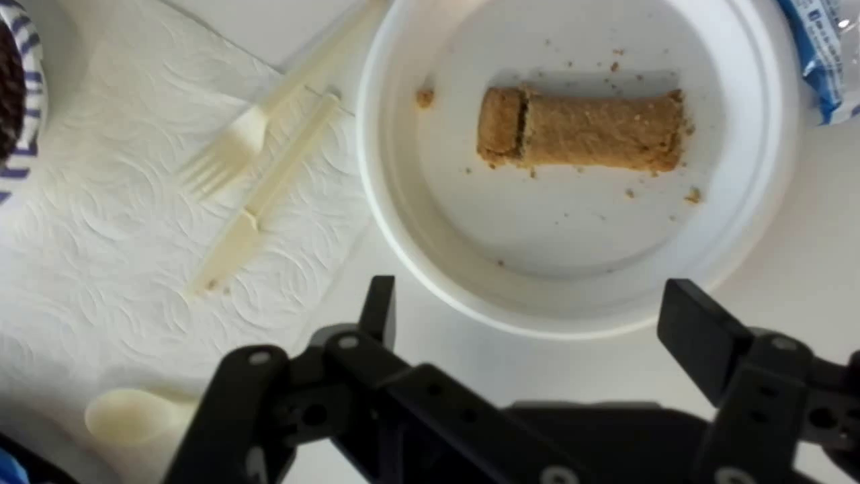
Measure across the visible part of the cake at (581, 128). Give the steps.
True span ≈ 10.6 cm
Edge pixels: (478, 125), (684, 132)
Span in pixels = √((684 − 478)² + (132 − 125)²) = 206 px
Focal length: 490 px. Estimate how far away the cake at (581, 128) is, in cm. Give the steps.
Depth = focal length × true span / span in pixels = 490 × 10.6 / 206 = 25.2 cm
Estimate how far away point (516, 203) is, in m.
0.273
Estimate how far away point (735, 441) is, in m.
0.076
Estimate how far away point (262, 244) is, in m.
0.285
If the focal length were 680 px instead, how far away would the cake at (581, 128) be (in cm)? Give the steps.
Depth = focal length × true span / span in pixels = 680 × 10.6 / 206 = 35.0 cm
